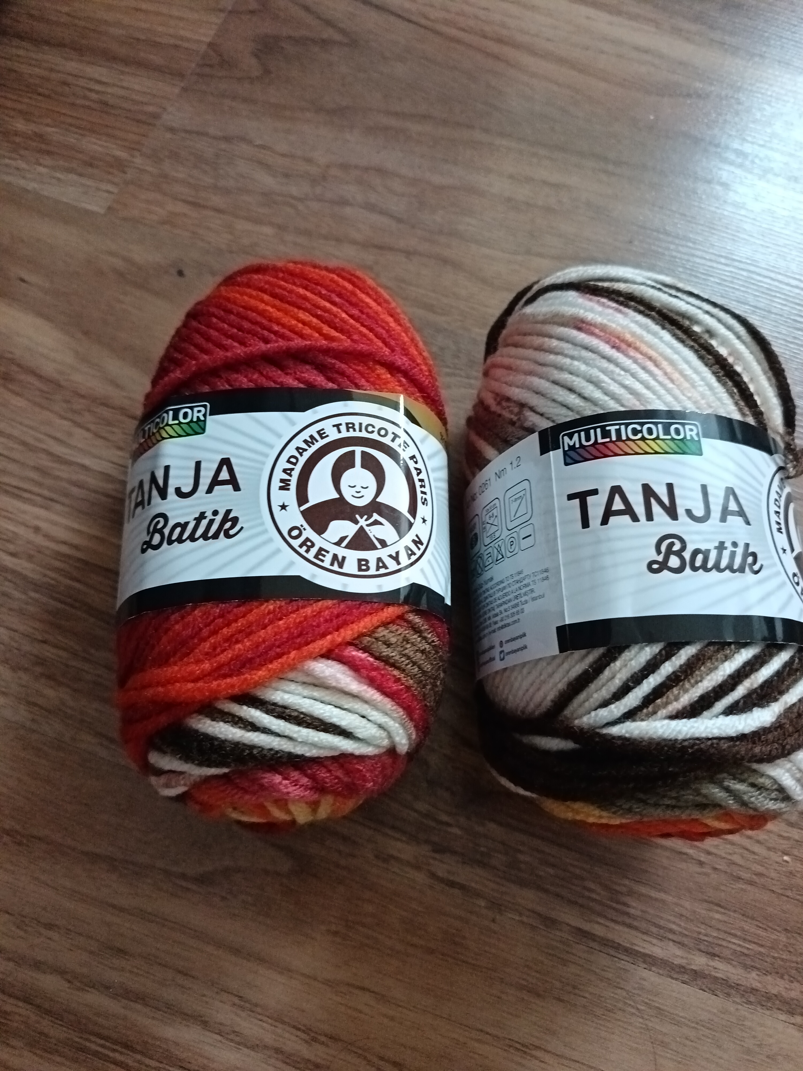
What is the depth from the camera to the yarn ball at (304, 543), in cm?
21.3
